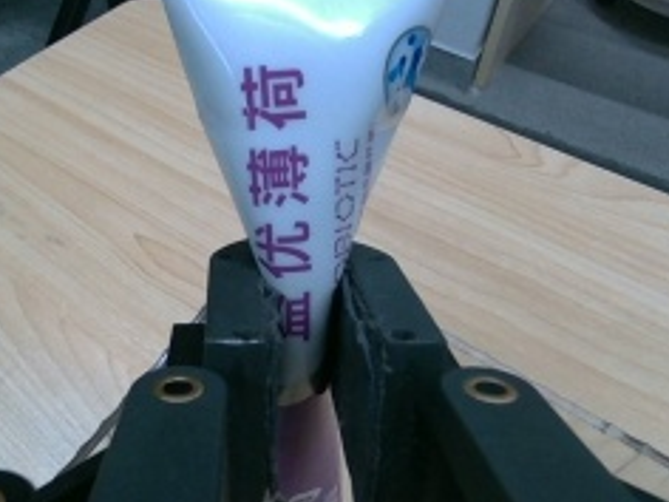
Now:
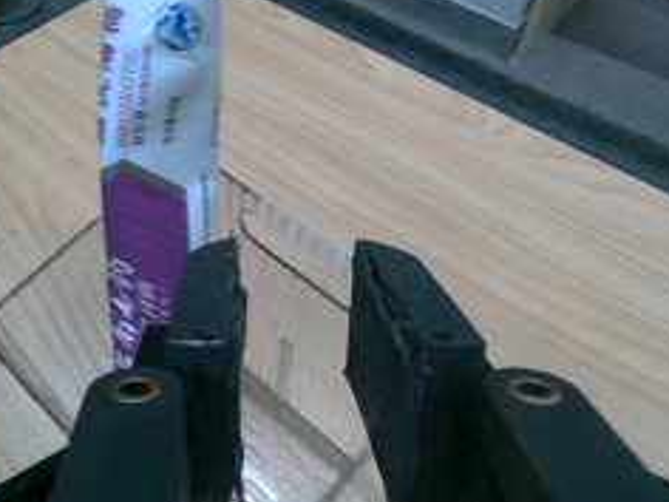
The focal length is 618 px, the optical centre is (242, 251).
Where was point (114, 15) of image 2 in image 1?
[194, 40]
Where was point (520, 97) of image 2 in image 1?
hidden
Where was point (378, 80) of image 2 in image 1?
[408, 120]
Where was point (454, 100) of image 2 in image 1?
[500, 138]
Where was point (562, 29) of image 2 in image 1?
[516, 59]
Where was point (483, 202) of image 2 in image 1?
[565, 259]
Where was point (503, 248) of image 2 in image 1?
[603, 314]
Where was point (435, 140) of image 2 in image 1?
[490, 186]
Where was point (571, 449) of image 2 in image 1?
on the gripper
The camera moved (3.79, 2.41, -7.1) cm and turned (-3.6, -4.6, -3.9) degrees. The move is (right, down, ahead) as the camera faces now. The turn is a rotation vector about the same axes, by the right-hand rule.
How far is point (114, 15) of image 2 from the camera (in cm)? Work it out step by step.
Match in image 1: (194, 40)
Lens distortion: small
With the camera's turn undone = (194, 40) rotated by (3.6, 4.6, 3.9) degrees = (259, -5)
Disparity in x = 259 - 114 = 145 px
Pixels from centre = 259 - 242 = 17 px
Depth = (focal length * move right - pixels from centre * move ahead) / disparity = (618 * 3.79 - 17 * (-7.1)) / 145 = (2342.22 - (-120.7)) / 145 = 2462.92 / 145 = 17.0 cm
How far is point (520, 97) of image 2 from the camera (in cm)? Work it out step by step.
Match in image 1: hidden, so can't triangulate
Depth ≈ 126.8 cm
